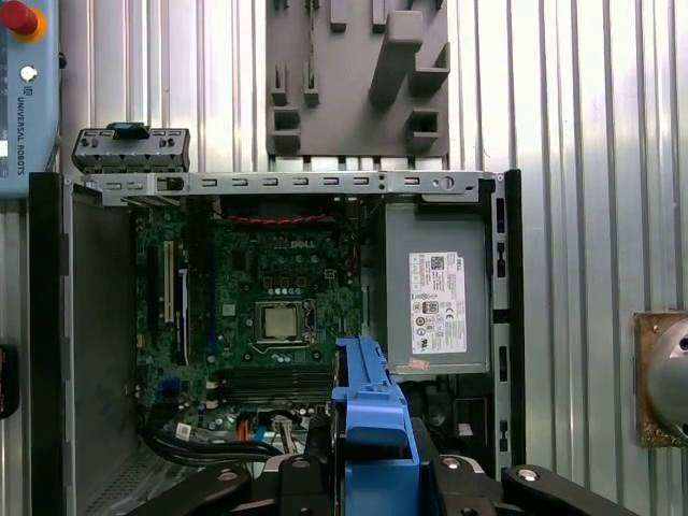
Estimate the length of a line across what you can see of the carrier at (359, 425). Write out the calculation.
Physical size ≈ 2.4 cm
Endpoints: (331, 425), (411, 425)
Size in pixels = 411 - 331 = 80 px
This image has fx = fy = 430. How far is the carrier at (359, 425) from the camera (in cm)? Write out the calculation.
Distance from the camera = focal length * physical size / size in pixels = 430 * 2.4 / 80 = 12.9 cm
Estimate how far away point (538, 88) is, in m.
0.50
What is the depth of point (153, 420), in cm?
41.9
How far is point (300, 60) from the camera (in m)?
0.47
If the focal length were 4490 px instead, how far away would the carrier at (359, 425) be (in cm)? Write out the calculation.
Distance from the camera = focal length * physical size / size in pixels = 4490 * 2.4 / 80 = 134.7 cm
